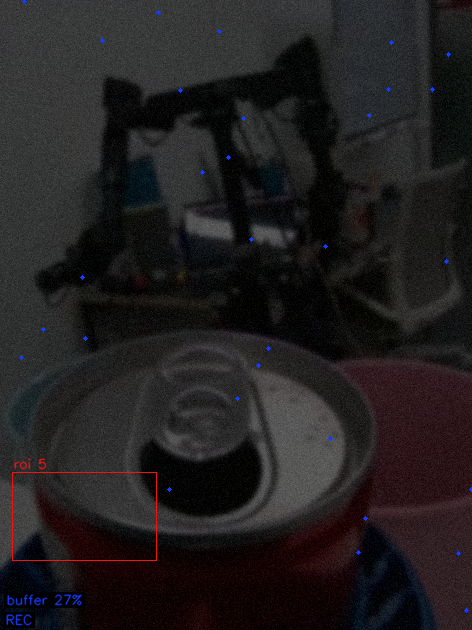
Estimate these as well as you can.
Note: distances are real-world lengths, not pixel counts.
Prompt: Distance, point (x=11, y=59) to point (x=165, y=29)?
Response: 0.8 m

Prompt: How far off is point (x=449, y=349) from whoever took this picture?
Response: 2.7 m

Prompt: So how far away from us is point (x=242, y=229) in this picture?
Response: 1.0 m

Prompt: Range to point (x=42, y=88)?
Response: 1.8 m

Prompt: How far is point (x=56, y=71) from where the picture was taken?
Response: 1.9 m

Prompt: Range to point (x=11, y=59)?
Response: 1.7 m

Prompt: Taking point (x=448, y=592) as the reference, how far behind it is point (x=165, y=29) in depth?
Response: 2.1 m

